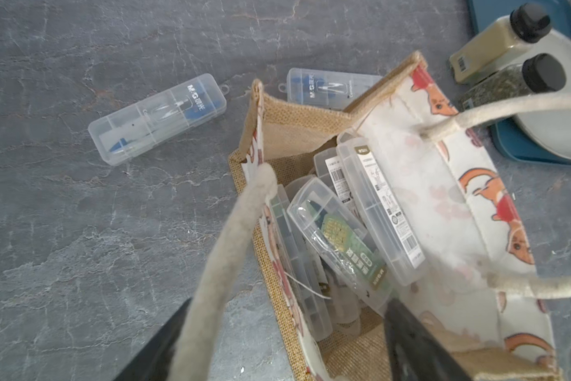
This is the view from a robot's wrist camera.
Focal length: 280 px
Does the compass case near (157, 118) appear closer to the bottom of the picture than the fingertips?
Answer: No
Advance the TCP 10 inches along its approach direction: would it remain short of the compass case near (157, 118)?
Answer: No
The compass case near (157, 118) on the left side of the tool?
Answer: Yes
